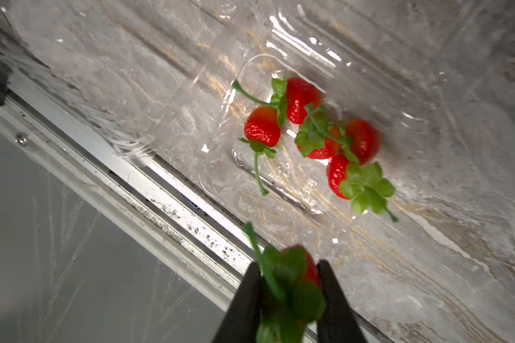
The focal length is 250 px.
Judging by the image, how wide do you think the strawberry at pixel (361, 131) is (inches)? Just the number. 0.8
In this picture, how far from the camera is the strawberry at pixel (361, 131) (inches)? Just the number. 6.0
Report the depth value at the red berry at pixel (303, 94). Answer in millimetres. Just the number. 155
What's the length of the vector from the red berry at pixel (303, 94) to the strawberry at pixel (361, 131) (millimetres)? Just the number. 41
